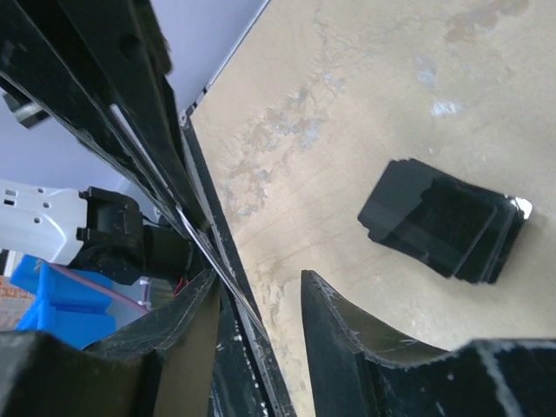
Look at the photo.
(1) What's the distance to the point at (503, 207) from the camera position?
Solution: 9.0 inches
(2) What's nearer the camera in this picture, the point at (342, 107) or the point at (539, 360)?
Solution: The point at (539, 360)
(3) Measured from the camera, is the point at (157, 62) farther than the point at (339, 40)?
Solution: No
(4) When you look at this photo, can you tell me which of the two, the point at (278, 304) or the point at (75, 84), is positioned farther away from the camera that took it?
Solution: The point at (278, 304)
(5) For the log: distance between the point at (339, 40) and the point at (539, 360)?
Solution: 16.2 inches
